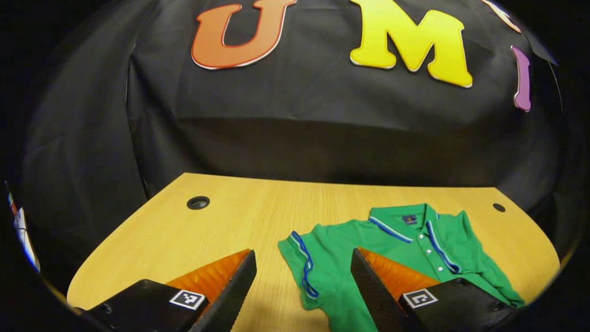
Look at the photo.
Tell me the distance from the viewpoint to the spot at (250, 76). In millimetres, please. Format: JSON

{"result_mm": 342}

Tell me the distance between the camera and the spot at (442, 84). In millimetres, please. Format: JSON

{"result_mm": 294}

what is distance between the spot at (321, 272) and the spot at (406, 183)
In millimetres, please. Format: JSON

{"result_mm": 386}

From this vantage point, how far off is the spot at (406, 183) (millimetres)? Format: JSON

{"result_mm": 446}

